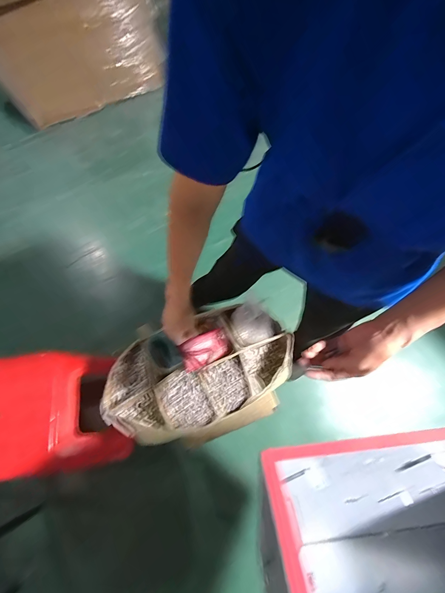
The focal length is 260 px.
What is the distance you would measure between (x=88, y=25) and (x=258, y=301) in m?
1.857

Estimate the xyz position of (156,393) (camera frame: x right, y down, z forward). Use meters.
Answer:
(-0.179, 0.264, 0.717)

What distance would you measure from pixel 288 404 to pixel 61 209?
5.125ft

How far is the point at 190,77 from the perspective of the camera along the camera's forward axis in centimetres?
22.9

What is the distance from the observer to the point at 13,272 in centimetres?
139.8

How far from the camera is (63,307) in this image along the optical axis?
49.50 inches

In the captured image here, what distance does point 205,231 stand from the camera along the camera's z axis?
40.5cm

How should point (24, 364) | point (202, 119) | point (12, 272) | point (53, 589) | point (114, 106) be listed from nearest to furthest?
point (202, 119) → point (24, 364) → point (53, 589) → point (12, 272) → point (114, 106)

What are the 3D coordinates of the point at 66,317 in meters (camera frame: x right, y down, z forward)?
(-0.731, 0.102, 1.242)

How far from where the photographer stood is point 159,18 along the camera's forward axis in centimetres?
169.5

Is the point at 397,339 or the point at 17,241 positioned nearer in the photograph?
the point at 397,339

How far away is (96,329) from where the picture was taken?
1268mm

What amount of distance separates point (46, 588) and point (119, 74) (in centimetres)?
258.6

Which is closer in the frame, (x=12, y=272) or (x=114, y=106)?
(x=12, y=272)

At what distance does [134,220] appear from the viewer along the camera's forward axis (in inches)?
57.67

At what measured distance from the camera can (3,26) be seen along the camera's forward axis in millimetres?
1310

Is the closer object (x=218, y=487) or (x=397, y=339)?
(x=397, y=339)

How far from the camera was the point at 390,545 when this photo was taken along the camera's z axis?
19.10 inches

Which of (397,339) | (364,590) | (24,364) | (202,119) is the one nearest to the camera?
(202,119)

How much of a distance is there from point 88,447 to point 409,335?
89.8cm

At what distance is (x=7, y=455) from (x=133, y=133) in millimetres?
1720

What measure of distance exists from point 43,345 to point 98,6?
1.803 meters

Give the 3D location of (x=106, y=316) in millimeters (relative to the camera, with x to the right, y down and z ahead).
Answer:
(-569, 98, 1294)
